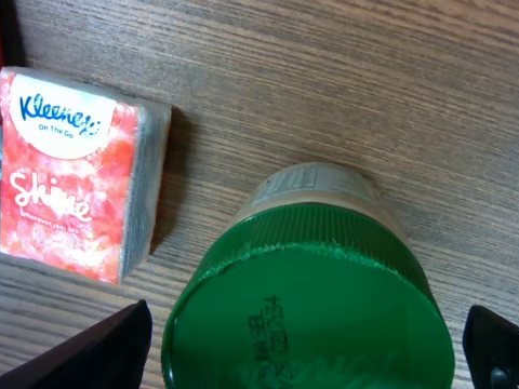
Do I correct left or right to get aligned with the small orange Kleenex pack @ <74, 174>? The small orange Kleenex pack @ <74, 174> lies to the gripper's left.
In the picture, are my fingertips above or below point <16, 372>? The fingertips appear above point <16, 372> in the picture.
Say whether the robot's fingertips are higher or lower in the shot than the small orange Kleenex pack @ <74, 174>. The robot's fingertips are lower in the shot.
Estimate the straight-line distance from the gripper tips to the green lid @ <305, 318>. Measured at the fingertips, my distance to the green lid @ <305, 318> is 0.023 metres.
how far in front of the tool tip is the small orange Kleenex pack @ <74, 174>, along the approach The along-axis distance from the fingertips to the small orange Kleenex pack @ <74, 174> works out to 0.046 metres.
